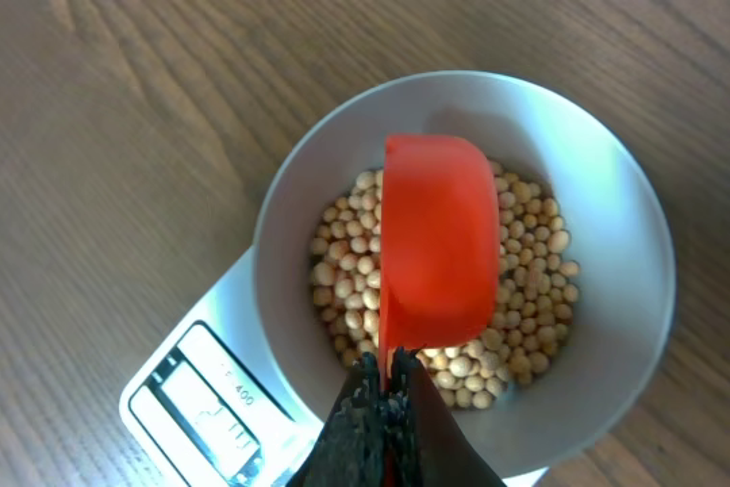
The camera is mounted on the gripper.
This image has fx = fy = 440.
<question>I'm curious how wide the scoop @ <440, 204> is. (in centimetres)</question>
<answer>It's about 2.9 centimetres across.</answer>
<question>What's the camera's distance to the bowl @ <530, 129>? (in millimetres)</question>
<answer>Somewhere near 142 millimetres.</answer>
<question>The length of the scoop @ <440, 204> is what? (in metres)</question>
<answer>My estimate is 0.056 metres.</answer>
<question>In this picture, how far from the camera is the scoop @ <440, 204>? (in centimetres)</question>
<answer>It's roughly 10.7 centimetres from the lens.</answer>
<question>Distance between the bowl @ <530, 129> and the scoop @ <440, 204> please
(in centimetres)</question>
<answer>It's about 5.6 centimetres.</answer>
